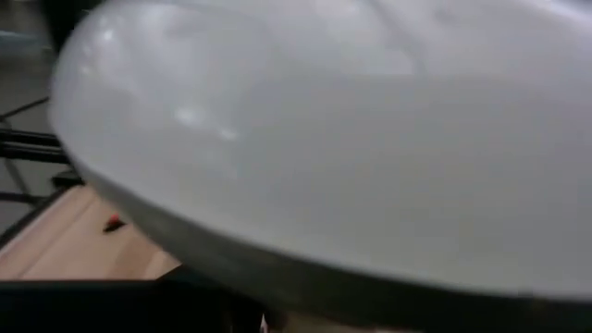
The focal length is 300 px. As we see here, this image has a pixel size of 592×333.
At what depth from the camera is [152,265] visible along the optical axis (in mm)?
390

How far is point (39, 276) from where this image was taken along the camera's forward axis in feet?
1.167

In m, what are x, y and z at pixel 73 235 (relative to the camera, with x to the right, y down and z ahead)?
(-0.316, 0.096, 0.416)

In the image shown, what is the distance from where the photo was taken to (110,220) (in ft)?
1.469

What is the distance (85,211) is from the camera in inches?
17.99

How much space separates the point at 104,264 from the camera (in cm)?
38.1

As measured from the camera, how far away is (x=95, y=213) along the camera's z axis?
1.502ft

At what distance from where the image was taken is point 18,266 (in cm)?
36.3

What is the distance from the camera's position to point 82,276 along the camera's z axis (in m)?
0.363

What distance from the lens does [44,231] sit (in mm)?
414

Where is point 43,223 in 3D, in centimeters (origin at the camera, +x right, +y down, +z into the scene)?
(-36.8, 8.1, 42.7)

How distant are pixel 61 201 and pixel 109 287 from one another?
0.563 meters

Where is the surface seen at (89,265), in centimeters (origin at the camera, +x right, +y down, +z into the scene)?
(-26.6, 12.6, 37.7)
